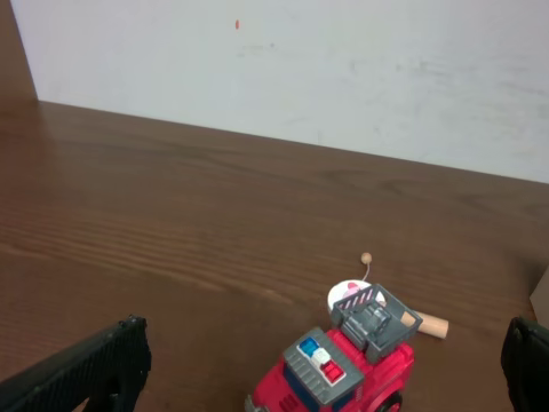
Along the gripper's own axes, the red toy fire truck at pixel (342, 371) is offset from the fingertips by 1cm to the right, 9cm down and 7cm forward.
